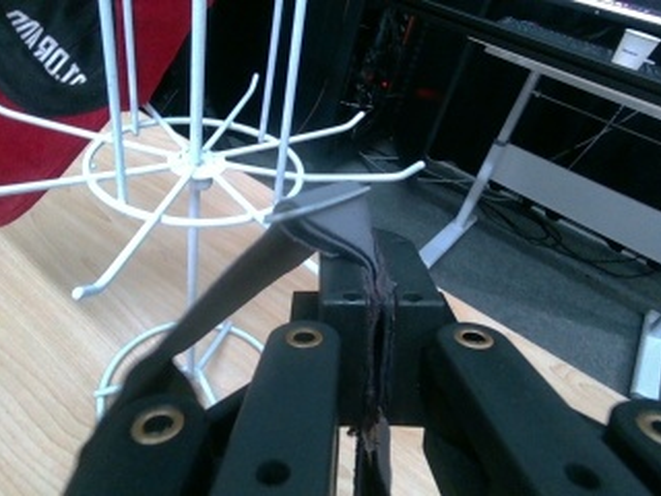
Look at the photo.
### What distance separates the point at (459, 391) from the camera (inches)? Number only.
2.5

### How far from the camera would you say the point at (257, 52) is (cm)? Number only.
160.1

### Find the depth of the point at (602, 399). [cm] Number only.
44.0

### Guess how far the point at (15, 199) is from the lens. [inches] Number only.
10.3

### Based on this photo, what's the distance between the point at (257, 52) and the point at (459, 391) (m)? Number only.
1.721

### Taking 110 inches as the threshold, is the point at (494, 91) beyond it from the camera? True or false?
false

